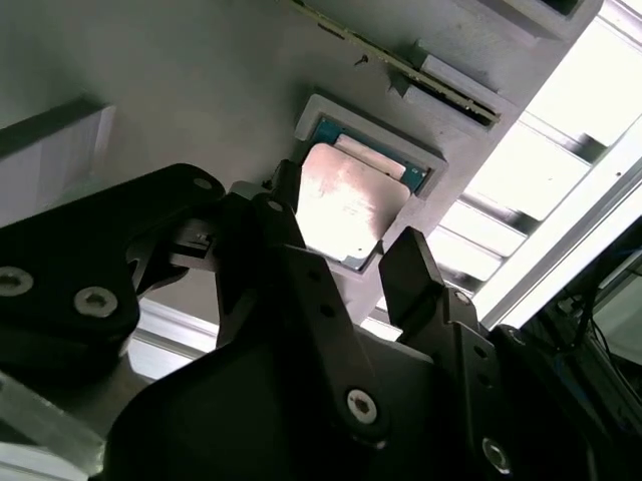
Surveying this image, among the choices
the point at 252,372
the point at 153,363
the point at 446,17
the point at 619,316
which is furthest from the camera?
the point at 619,316

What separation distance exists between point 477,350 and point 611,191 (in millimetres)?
126

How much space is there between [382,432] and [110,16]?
15.7 cm

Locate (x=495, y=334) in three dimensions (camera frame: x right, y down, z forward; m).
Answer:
(0.050, 0.028, 0.113)

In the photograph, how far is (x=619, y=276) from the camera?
1.02 metres

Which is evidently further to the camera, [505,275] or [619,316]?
[619,316]

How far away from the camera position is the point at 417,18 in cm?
13.4

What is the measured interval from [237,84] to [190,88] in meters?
0.02

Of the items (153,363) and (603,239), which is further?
(153,363)

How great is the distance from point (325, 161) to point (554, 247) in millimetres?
121

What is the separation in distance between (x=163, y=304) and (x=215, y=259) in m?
0.12

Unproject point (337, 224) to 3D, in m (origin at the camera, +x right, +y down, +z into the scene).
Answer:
(0.007, -0.005, 0.162)

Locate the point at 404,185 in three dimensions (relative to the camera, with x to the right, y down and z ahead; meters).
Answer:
(0.033, -0.020, 0.152)

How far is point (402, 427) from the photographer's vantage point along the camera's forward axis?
2.81 inches

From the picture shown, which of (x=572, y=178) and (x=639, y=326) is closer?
(x=572, y=178)

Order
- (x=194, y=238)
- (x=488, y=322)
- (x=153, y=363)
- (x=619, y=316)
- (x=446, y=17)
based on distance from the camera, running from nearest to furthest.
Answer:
(x=194, y=238) < (x=446, y=17) < (x=488, y=322) < (x=153, y=363) < (x=619, y=316)

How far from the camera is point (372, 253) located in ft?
0.56

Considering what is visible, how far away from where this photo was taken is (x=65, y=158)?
140 millimetres

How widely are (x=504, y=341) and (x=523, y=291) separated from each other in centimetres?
10.7

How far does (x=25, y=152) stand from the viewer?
116 mm

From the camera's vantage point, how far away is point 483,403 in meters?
0.08

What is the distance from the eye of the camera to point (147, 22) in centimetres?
13.9

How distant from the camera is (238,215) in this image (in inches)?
4.39
